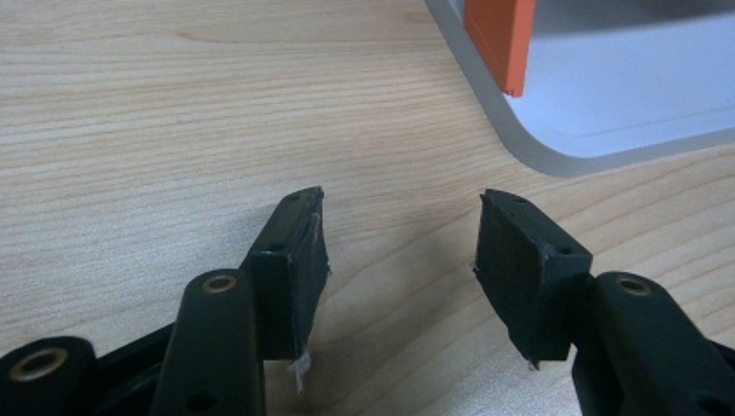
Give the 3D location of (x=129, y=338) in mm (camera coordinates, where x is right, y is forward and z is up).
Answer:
(-59, 93, -32)

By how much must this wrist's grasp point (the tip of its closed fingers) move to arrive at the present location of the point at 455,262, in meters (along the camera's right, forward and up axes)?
(0.017, 0.001, -0.009)

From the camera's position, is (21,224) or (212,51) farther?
(212,51)

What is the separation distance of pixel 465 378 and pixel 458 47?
4.80 inches

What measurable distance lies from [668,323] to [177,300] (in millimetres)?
105

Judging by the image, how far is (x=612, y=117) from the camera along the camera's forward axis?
14.2cm

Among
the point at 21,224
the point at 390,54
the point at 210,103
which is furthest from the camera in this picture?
the point at 390,54

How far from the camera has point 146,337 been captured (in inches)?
2.54

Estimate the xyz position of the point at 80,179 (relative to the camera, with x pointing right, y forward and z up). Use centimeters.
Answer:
(-8.3, 10.8, 0.8)

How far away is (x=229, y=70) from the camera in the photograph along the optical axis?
0.441 ft

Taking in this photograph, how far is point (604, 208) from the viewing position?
5.20 inches

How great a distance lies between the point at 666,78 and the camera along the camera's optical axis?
15.8 centimetres

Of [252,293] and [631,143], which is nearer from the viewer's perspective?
[252,293]

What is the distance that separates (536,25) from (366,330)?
0.479 ft

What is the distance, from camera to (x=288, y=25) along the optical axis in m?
0.15

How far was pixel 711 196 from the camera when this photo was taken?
0.14 m

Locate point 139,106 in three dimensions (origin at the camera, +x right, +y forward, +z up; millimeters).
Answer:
(-75, 122, 33)

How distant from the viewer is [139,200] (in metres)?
0.11

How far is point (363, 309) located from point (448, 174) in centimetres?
5.5

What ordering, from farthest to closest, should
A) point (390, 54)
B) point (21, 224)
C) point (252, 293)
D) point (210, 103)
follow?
point (390, 54) → point (210, 103) → point (21, 224) → point (252, 293)

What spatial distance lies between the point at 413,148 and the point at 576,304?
0.247ft

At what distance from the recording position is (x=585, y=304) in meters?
0.07

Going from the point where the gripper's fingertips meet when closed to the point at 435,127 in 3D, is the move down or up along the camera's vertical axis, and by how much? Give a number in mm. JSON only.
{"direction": "up", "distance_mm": 37}

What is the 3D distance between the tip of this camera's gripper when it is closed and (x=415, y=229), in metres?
0.007

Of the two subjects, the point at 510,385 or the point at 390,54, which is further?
the point at 390,54

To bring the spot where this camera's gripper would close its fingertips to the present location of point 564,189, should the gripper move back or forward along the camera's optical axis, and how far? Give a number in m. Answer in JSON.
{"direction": "forward", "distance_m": 0.020}

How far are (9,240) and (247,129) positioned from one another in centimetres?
6.9
